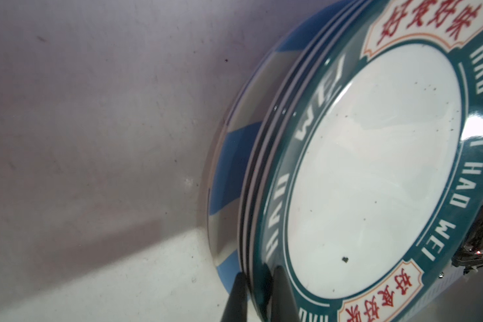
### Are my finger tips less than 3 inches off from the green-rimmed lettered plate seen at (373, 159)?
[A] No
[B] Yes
[A] No

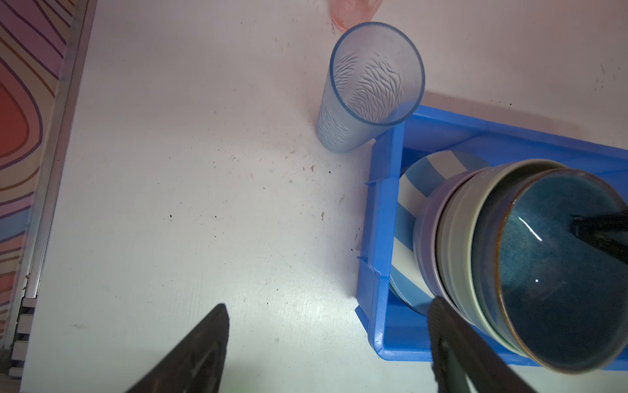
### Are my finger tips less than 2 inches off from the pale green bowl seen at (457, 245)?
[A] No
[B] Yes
[A] No

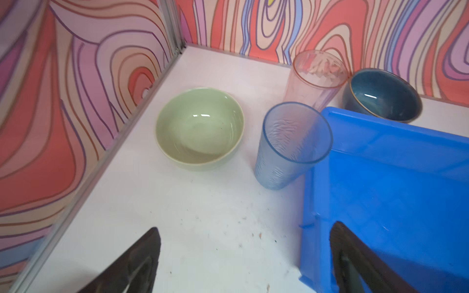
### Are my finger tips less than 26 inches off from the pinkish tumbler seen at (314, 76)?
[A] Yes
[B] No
[A] Yes

